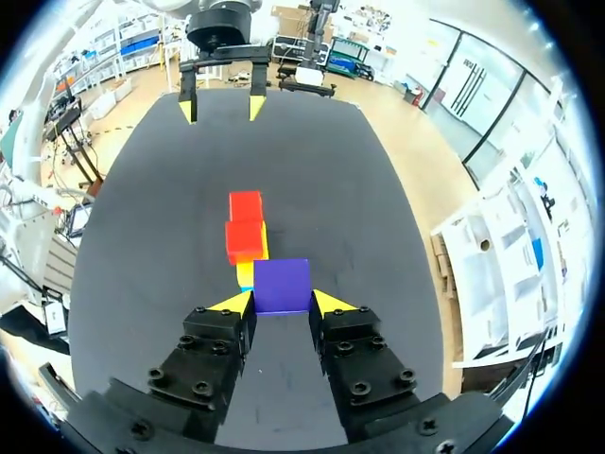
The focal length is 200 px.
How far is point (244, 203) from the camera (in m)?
0.181
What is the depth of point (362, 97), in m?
2.531
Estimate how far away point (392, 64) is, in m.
3.005
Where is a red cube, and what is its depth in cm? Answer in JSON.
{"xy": [244, 203], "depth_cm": 18.1}
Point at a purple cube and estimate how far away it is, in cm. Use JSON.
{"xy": [282, 281], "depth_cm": 9.4}
